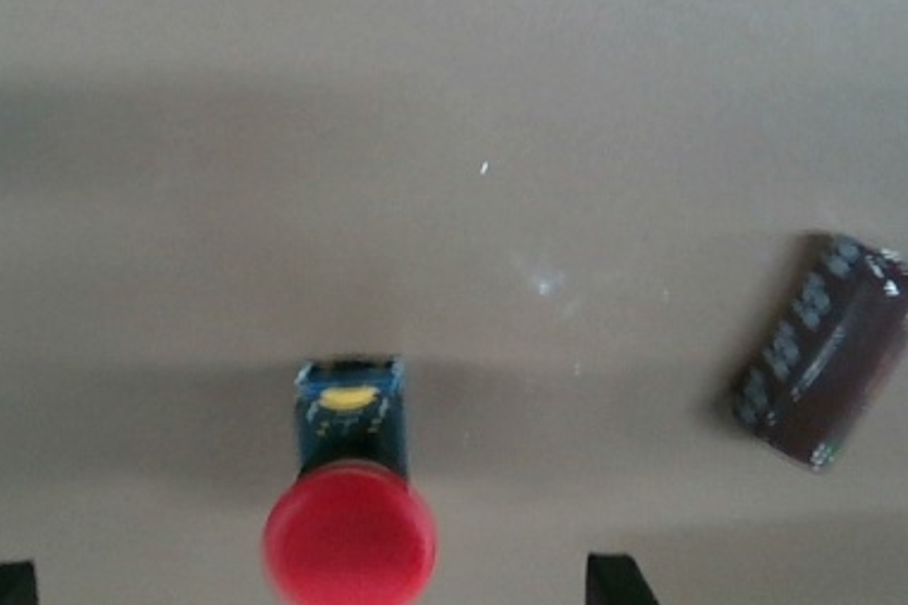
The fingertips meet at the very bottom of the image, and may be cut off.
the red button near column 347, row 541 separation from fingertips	4.2 cm.
